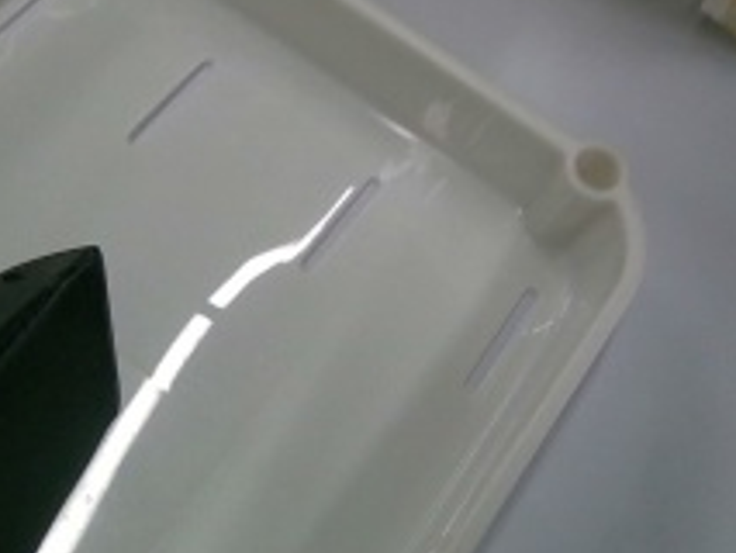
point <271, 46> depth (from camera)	227 mm
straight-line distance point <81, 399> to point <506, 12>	199 mm
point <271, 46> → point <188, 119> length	35 mm
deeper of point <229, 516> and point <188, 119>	point <188, 119>
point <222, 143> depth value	217 mm
